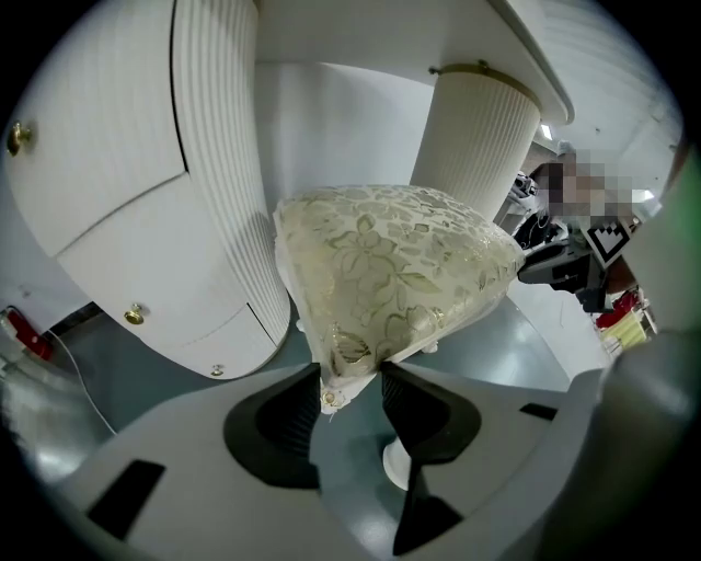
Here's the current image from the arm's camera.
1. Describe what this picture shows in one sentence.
A wide-angle view shows a gripper with black fingers at a pale, floral-patterned fabric item, in front of white furniture with ribbed, curved sides.
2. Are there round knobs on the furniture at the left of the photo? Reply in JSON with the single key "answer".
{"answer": "yes"}
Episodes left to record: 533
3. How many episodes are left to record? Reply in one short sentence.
There are 533 episodes left to record.
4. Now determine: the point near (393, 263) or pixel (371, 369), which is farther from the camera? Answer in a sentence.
Comparing pixel (371, 369) and the point near (393, 263), the more distant object is the point near (393, 263).
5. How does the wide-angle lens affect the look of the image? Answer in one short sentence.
It bends straight lines and leaves dark, rounded corners.
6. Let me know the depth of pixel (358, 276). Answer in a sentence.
Seen from the camera, pixel (358, 276) lies at a depth of 10.4 cm.
